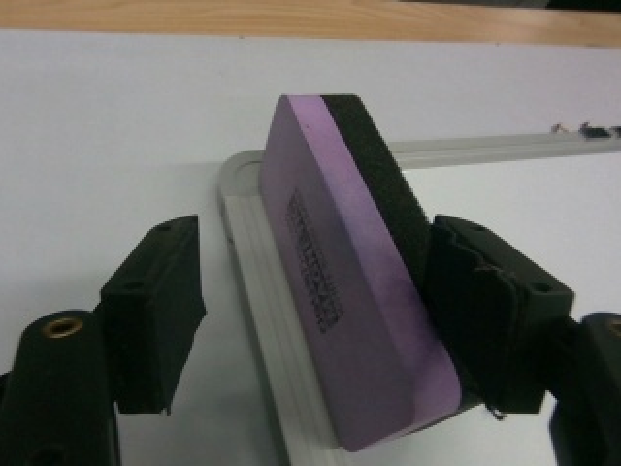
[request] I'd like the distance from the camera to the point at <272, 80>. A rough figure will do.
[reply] 9 inches
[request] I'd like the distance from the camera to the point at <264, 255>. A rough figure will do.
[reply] 6 inches
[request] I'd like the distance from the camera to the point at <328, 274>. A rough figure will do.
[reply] 5 inches
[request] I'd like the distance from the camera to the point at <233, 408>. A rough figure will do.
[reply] 5 inches
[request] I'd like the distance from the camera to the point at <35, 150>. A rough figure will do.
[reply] 7 inches
